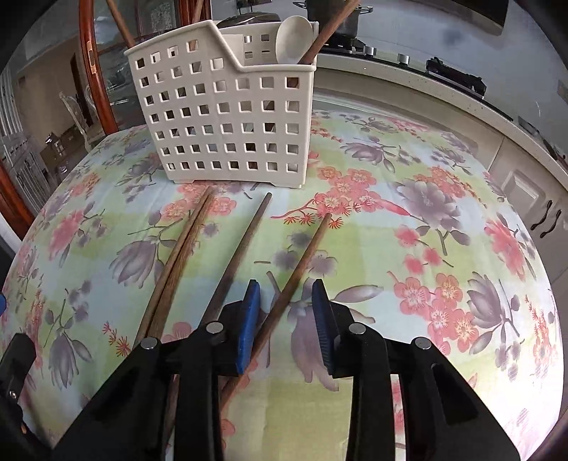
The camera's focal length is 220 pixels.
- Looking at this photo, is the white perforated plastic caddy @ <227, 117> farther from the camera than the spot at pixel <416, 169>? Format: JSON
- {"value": false}
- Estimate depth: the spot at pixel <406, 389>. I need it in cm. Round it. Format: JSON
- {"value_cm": 5}
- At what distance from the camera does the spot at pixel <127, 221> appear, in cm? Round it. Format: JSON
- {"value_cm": 18}
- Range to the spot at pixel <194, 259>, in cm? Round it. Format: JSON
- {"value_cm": 15}
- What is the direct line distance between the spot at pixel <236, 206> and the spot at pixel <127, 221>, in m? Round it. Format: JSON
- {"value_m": 0.11}
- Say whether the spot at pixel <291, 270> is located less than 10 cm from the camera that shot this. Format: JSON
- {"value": false}
